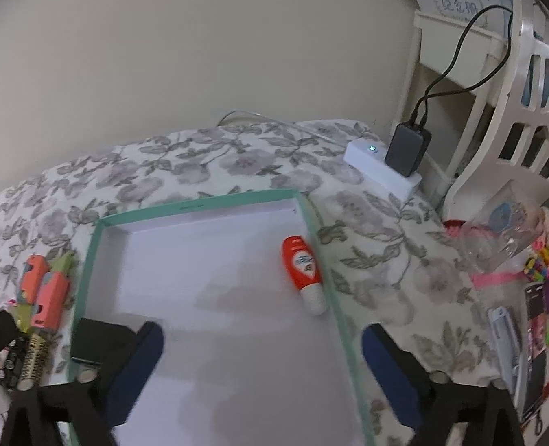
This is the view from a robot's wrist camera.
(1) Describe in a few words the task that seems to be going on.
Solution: Picking or sorting small objects
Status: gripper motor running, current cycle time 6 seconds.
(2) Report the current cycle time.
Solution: 6 seconds
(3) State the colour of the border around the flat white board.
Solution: The border of the board is green.
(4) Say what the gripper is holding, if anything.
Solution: Nothing
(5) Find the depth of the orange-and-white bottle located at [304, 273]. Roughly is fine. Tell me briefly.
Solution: Along the camera's viewing axis, the orange-and-white bottle located at [304, 273] is 8 inches out.
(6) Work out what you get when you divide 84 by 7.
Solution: Dividing 84 by 7 gives 12.
